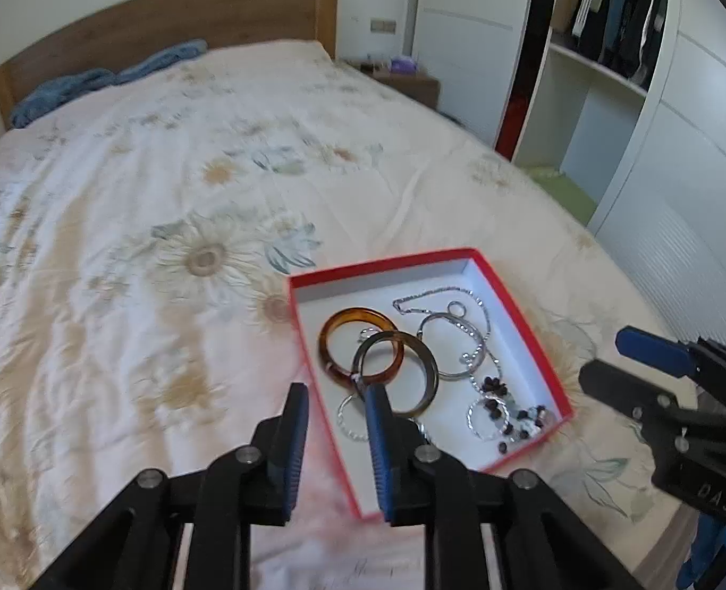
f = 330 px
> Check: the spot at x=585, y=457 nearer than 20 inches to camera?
Yes
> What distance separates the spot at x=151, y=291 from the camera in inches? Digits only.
11.6
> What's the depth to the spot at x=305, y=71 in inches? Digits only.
37.4
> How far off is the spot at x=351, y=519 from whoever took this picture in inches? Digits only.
7.6
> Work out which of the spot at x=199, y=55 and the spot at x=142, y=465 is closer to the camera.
spot at x=142, y=465
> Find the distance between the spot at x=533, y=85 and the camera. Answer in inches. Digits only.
43.7
